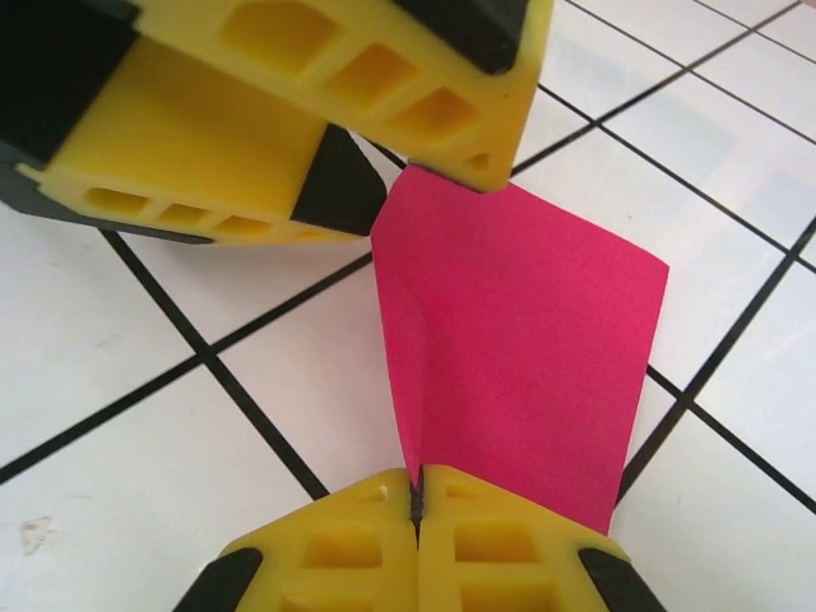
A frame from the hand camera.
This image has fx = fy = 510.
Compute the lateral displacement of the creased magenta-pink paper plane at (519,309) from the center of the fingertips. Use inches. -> right by 1.3 in
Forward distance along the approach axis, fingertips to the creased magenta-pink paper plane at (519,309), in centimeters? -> 7.4 cm
